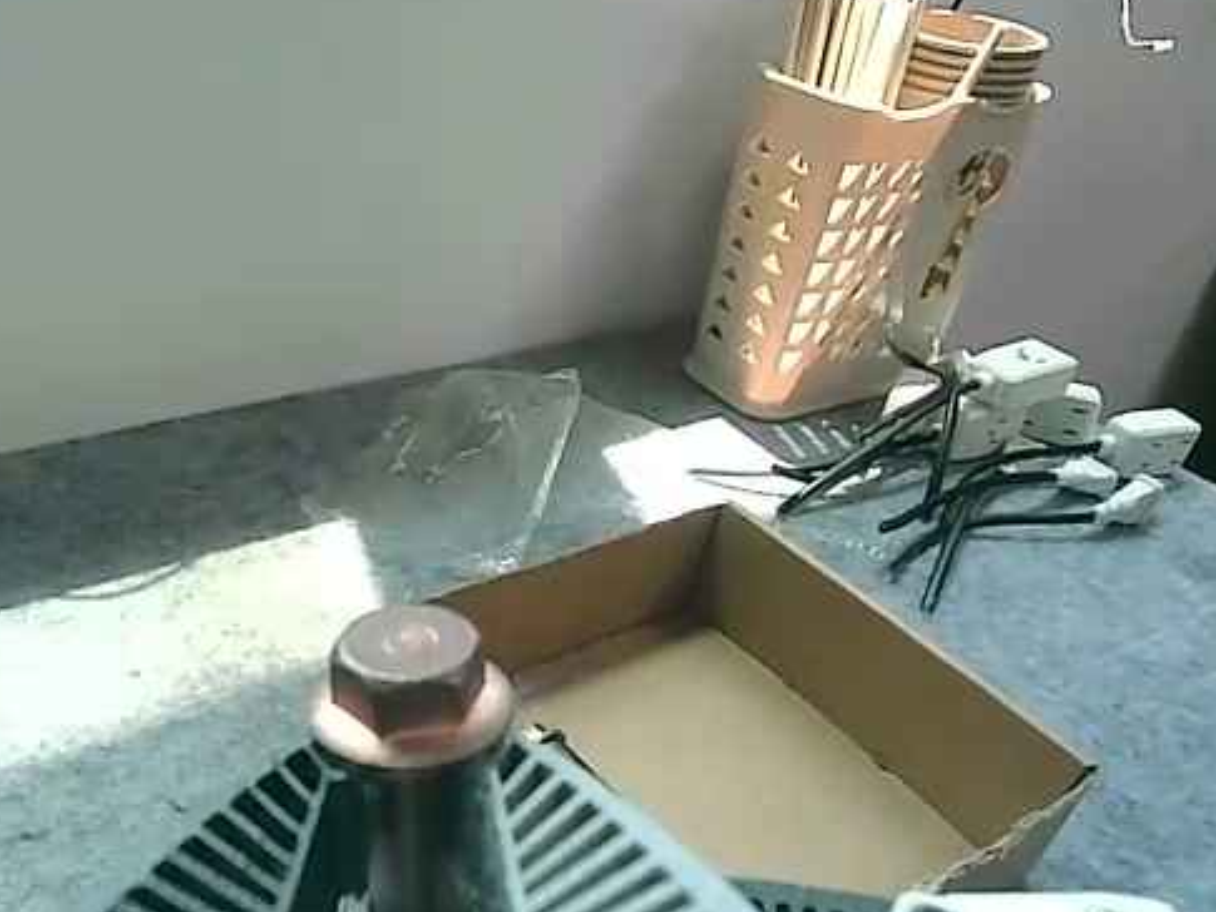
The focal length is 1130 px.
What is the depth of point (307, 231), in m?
0.51
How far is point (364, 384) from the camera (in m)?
0.57
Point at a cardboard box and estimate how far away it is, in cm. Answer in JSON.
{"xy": [733, 687], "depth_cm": 41.1}
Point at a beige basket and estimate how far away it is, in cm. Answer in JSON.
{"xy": [823, 199], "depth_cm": 52.7}
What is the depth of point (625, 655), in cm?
41.8
